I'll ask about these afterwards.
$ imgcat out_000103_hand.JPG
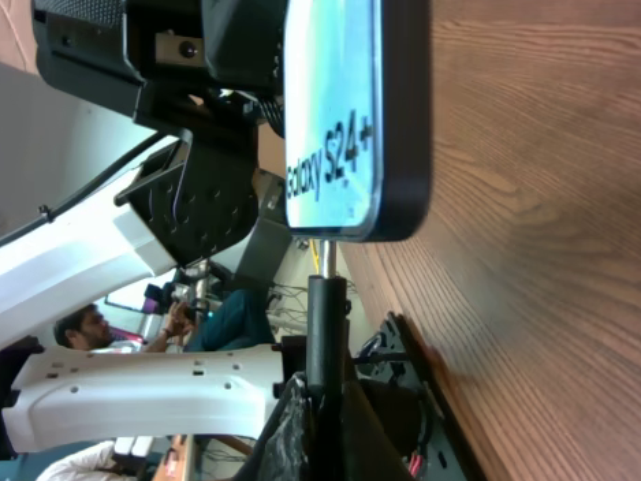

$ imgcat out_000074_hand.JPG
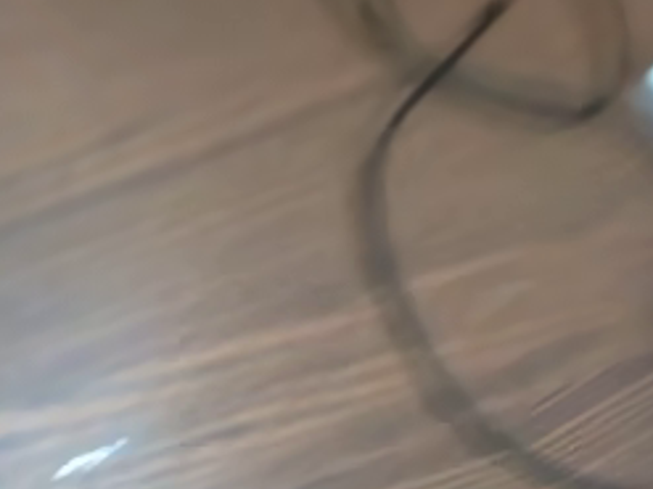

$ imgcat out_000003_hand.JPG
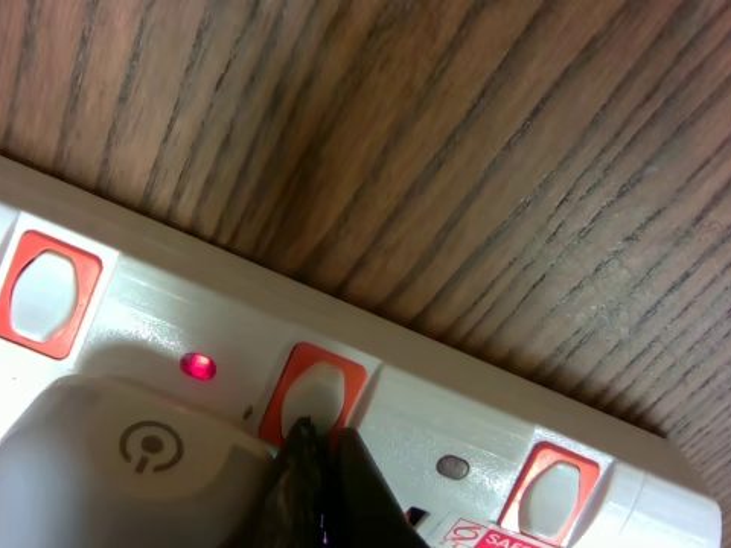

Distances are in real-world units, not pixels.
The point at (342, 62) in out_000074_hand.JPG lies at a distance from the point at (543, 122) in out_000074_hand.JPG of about 12 cm.
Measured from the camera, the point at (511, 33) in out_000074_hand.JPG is 56 cm away.
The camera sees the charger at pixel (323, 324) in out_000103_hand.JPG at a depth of 9 cm.
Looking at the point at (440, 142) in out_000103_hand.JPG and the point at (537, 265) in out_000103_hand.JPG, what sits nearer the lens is the point at (537, 265) in out_000103_hand.JPG.
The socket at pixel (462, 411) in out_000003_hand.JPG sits 10 cm from the camera.
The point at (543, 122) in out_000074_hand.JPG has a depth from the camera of 53 cm.
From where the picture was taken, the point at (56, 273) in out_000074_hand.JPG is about 37 cm away.
